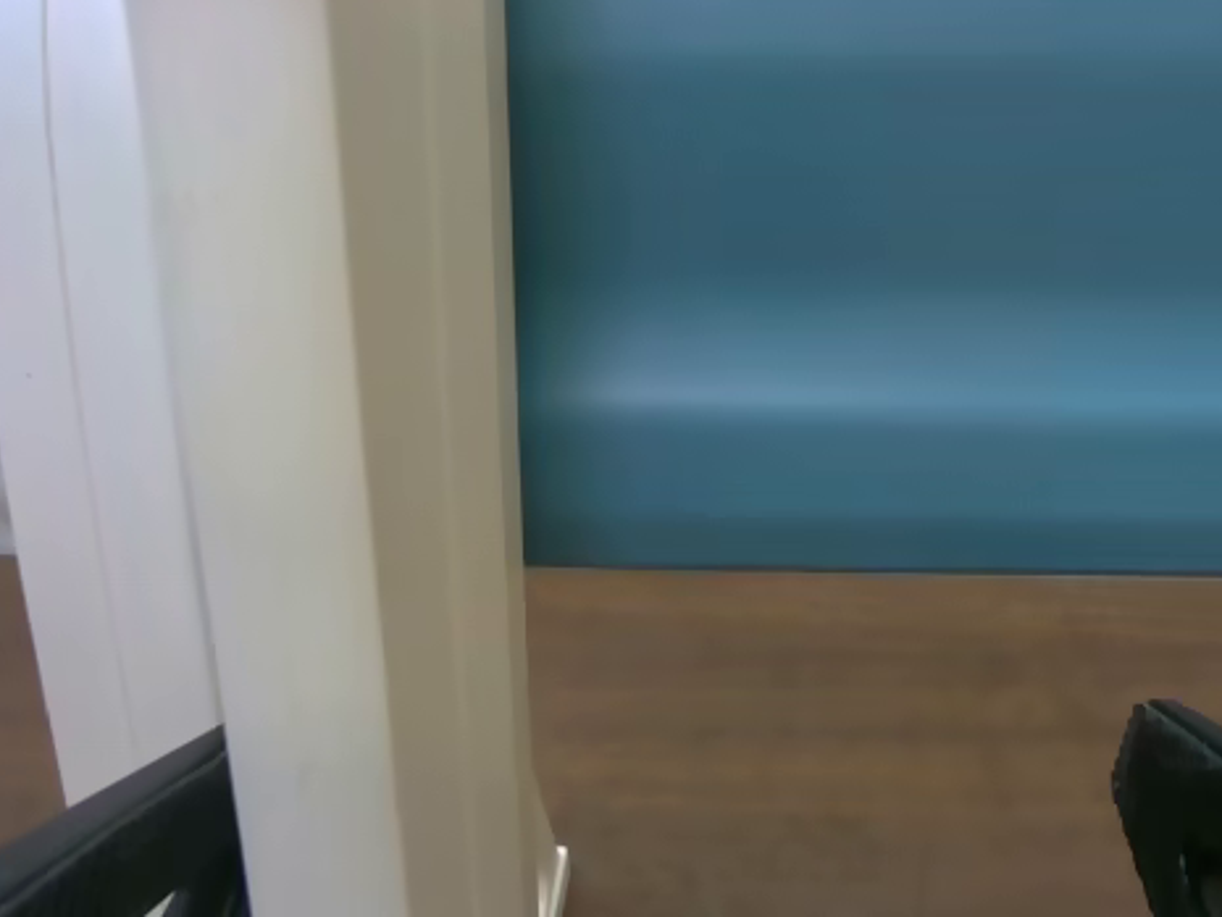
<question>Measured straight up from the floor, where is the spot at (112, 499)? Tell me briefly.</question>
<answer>Its height is 220 mm.</answer>
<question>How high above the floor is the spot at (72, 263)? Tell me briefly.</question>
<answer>It's 245 mm up.</answer>
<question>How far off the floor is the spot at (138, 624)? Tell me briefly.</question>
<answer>It's 206 mm up.</answer>
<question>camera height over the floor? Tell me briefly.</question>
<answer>It's 270 mm up.</answer>
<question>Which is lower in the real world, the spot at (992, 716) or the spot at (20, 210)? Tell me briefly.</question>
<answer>The spot at (992, 716) is lower.</answer>
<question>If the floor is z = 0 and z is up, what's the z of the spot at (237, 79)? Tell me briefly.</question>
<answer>Its height is 265 mm.</answer>
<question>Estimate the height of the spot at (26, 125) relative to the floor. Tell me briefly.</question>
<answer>Its height is 258 mm.</answer>
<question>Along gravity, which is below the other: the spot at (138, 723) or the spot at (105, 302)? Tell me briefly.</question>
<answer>The spot at (138, 723) is lower.</answer>
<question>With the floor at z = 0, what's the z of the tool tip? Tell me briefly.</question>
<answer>I'd estimate 196 mm.</answer>
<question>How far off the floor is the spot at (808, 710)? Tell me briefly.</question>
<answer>It's 0 mm up.</answer>
